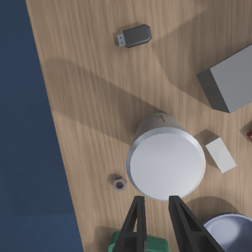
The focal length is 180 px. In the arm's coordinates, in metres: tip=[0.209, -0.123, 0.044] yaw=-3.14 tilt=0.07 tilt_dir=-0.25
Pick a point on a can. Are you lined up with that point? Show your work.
Can: at (164, 158)
Going straight down, the gripper lands at: (154, 166)
Offset right in the image ≈ 0.008 m
Offset up in the image ≈ 0.007 m
Image right, in the arm's axes = (cos(yaw), sin(yaw)) = (cos(-3.14), sin(-3.14)) = (-1.000, -0.002)
Image up, in the arm's axes = (-sin(yaw), cos(yaw)) = (0.002, -1.000)
Move = offset right * image right + offset up * image up = 0.008 * (-1.000, -0.002) + 0.007 * (0.002, -1.000) = (-0.008, -0.007) m
Target = tip + move = (0.209, -0.123) + (-0.008, -0.007) = (0.201, -0.130) m
Distance to move = sqrt((-0.008)^2 + (-0.007)^2) = 0.011 m
Lined up (within 0.02 m)? 0.011 < 0.02, so yes
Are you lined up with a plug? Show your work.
Plug: at (134, 36)
Going straight down, the gripper lands at: (154, 166)
Offset right in the image ≈ -0.026 m
Offset up in the image ≈ 0.127 m
Image right, in the arm's axes = (cos(yaw), sin(yaw)) = (cos(-3.14), sin(-3.14)) = (-1.000, -0.002)
Image up, in the arm's axes = (-sin(yaw), cos(yaw)) = (0.002, -1.000)
Move = offset right * image right + offset up * image up = -0.026 * (-1.000, -0.002) + 0.127 * (0.002, -1.000) = (0.026, -0.127) m
Target = tip + move = (0.209, -0.123) + (0.026, -0.127) = (0.235, -0.250) m
Distance to move = sqrt(0.026^2 + (-0.127)^2) = 0.130 m
Lined up (within 0.02 m)? 0.130 >= 0.02, so no
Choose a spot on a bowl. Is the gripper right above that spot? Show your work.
Bowl: at (236, 236)
Going straight down, the gripper lands at: (154, 166)
Offset right in the image ≈ 0.143 m
Offset up in the image ≈ -0.170 m
Image right, in the arm's axes = (cos(yaw), sin(yaw)) = (cos(-3.14), sin(-3.14)) = (-1.000, -0.002)
Image up, in the arm's axes = (-sin(yaw), cos(yaw)) = (0.002, -1.000)
Move = offset right * image right + offset up * image up = 0.143 * (-1.000, -0.002) + (-0.170) * (0.002, -1.000) = (-0.143, 0.170) m
Target = tip + move = (0.209, -0.123) + (-0.143, 0.170) = (0.066, 0.047) m
Distance to move = sqrt((-0.143)^2 + 0.170^2) = 0.222 m
Lined up (within 0.02 m)? 0.222 >= 0.02, so no
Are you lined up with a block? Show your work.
Block: at (219, 154)
Going straight down, the gripper lands at: (154, 166)
Offset right in the image ≈ 0.094 m
Offset up in the image ≈ -0.023 m, after correcting for the viewing angle (in raw pixels, the point is above the landing spot)
Image right, in the arm's axes = (cos(yaw), sin(yaw)) = (cos(-3.14), sin(-3.14)) = (-1.000, -0.002)
Image up, in the arm's axes = (-sin(yaw), cos(yaw)) = (0.002, -1.000)
Move = offset right * image right + offset up * image up = 0.094 * (-1.000, -0.002) + (-0.023) * (0.002, -1.000) = (-0.094, 0.023) m
Target = tip + move = (0.209, -0.123) + (-0.094, 0.023) = (0.115, -0.100) m
Distance to move = sqrt((-0.094)^2 + 0.023^2) = 0.097 m
Lined up (within 0.02 m)? 0.097 >= 0.02, so no
